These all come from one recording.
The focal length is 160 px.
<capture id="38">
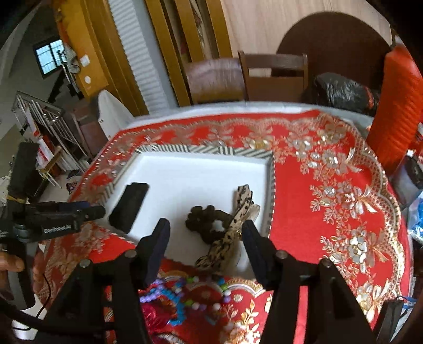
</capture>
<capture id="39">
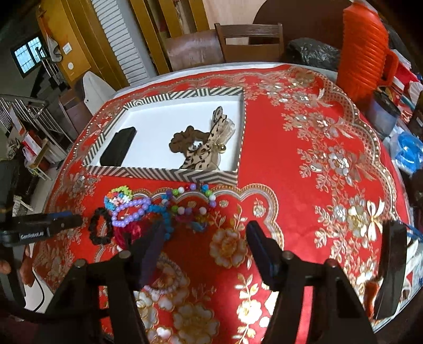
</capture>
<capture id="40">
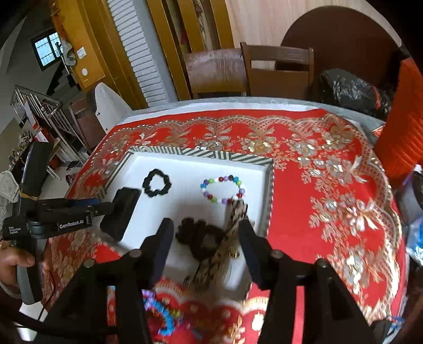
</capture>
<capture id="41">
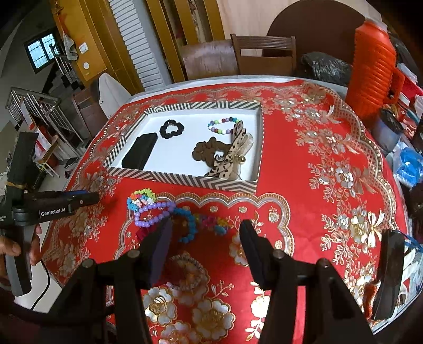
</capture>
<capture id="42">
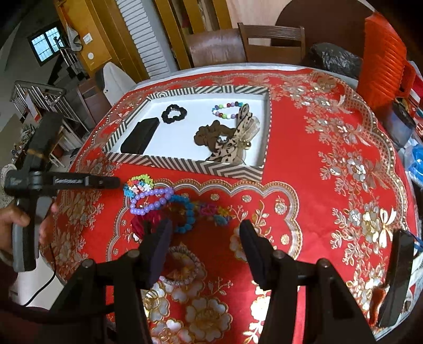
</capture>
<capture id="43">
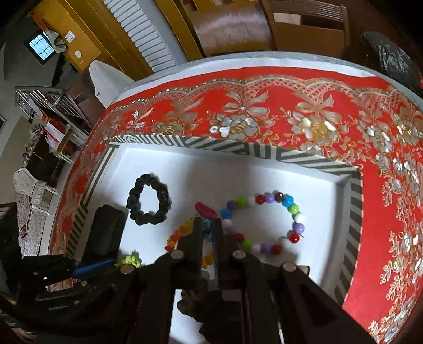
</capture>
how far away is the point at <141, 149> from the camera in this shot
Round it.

Estimated at 9 inches.

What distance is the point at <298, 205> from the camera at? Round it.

Somewhere near 5 inches.

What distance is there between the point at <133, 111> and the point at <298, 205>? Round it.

Close to 15 inches.

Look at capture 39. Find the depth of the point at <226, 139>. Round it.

Estimated at 10 inches.

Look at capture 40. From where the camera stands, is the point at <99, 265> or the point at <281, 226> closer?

I'd say the point at <99, 265>.

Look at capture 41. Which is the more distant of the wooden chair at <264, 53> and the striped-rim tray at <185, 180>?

It would be the wooden chair.

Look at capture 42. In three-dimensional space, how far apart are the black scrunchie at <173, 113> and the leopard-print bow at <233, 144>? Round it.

About 8 inches apart.

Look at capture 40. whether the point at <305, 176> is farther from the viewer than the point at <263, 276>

yep

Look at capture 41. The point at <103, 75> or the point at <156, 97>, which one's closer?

the point at <156, 97>

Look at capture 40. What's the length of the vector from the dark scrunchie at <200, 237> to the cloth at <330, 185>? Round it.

It comes to 10 inches.

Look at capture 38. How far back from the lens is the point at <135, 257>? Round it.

The depth is 3 inches.

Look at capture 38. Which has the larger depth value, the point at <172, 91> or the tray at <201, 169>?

That would be the point at <172, 91>.

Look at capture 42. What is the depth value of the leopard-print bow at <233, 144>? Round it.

9 inches or so.

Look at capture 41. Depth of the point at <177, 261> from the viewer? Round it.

I'd say 8 inches.

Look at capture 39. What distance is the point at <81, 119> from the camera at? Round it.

35 inches or so.

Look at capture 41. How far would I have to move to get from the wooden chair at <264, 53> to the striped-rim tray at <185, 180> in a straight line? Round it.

I get 44 inches.

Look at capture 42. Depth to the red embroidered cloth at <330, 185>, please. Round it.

7 inches from the camera.

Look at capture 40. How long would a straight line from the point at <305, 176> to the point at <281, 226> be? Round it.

It's about 5 inches.

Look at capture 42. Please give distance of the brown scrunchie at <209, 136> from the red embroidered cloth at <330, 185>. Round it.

8 inches or so.

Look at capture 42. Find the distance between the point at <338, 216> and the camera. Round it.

About 6 inches from the camera.

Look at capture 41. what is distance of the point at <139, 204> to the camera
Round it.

The camera is 11 inches from the point at <139, 204>.

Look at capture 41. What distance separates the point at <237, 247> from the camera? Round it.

8 inches.

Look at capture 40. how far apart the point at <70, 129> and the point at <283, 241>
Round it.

It comes to 102 inches.

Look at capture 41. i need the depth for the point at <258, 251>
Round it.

It's about 3 inches away.

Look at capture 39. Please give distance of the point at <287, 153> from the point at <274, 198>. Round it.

About 3 inches.

